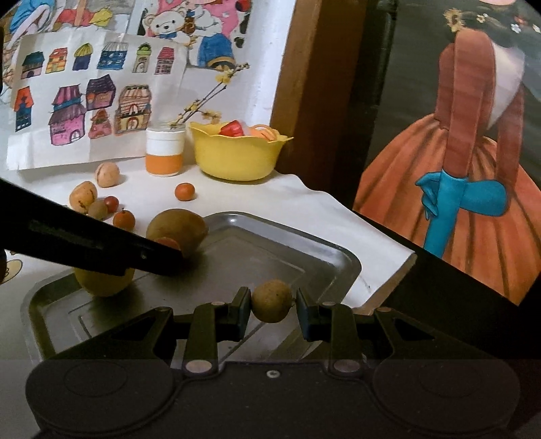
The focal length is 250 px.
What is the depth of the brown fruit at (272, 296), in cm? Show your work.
Physical size ~ 2.3 cm
Edge pixels: (271, 279), (274, 323)
Size in the image = sqrt((274 - 271)**2 + (323 - 279)**2) = 44 px
Depth = focal length * physical size / size in the image = 250 * 2.3 / 44 = 13.1 cm
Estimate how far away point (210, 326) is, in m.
0.08
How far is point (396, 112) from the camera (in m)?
0.55
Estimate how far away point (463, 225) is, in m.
0.50
